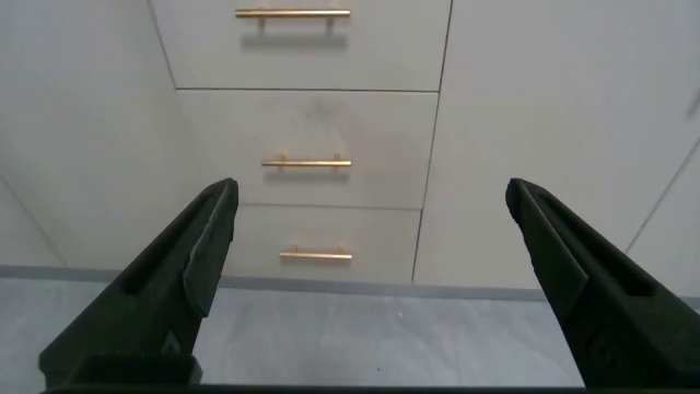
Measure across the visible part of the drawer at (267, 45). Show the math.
Actual span ≈ 37.2 cm
Opposite edges: (164, 45), (444, 45)
Apparent span = 444 - 164 = 280 px
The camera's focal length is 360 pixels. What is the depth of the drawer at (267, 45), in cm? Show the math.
Depth = focal length × actual span / apparent span = 360 × 37.2 / 280 = 47.8 cm
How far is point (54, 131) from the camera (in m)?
0.580
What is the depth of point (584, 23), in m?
0.439
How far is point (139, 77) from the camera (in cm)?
50.6
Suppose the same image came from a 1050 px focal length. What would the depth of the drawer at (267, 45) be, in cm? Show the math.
Depth = focal length × actual span / apparent span = 1050 × 37.2 / 280 = 139.5 cm
